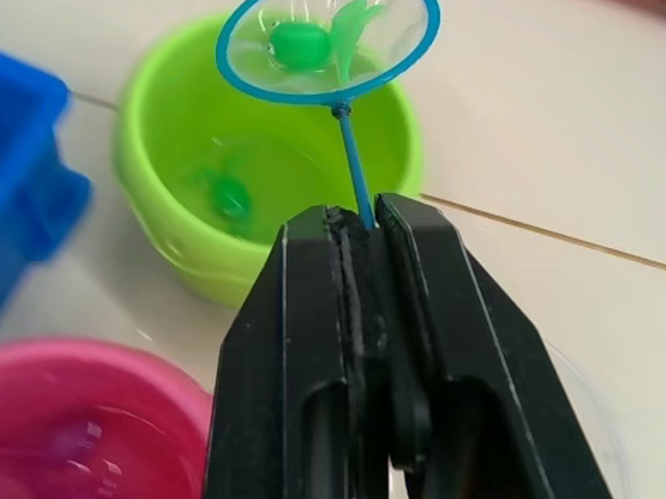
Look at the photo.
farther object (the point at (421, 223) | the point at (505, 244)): the point at (505, 244)
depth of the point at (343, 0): 18.5 cm
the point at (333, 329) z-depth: 6.1 cm
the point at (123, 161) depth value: 19.1 cm
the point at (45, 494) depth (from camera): 19.1 cm
